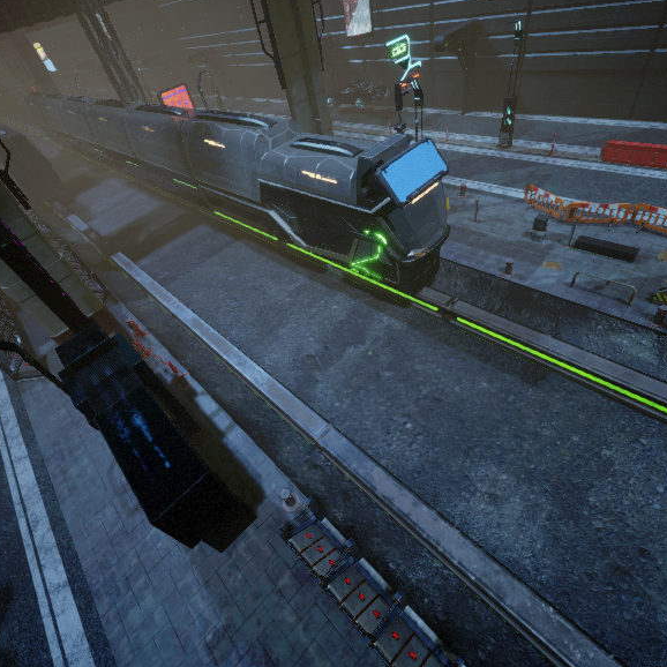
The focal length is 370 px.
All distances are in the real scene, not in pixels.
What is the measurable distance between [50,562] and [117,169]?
32.1 m

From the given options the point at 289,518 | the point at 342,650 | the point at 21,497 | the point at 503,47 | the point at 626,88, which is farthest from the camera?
the point at 503,47

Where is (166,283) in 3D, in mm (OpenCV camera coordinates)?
(-8959, -2712, 19376)

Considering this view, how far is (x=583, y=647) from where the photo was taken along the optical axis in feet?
23.1

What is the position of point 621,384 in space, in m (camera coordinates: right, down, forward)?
(7.84, 1.38, 10.43)

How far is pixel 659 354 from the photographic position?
36.0 ft

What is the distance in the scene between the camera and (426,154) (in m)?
11.6

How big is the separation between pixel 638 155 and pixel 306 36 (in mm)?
15511

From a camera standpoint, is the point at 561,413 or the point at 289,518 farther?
the point at 561,413

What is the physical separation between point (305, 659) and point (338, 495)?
11.4 feet

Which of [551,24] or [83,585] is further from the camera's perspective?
[551,24]

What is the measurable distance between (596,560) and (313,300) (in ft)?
39.7

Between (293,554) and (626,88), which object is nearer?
(293,554)

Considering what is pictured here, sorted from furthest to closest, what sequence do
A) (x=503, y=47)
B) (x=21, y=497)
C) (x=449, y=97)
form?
(x=449, y=97), (x=503, y=47), (x=21, y=497)

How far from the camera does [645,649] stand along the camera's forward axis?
7.44 m

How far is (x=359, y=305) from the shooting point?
15.5m

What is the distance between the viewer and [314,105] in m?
18.0

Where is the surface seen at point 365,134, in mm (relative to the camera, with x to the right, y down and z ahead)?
(2190, -14095, 25905)

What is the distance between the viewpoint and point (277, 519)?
359 inches

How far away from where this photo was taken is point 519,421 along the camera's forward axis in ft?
35.8

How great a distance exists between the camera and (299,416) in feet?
37.6

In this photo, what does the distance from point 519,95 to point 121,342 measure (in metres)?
26.0

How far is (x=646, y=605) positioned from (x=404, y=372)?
7566 millimetres
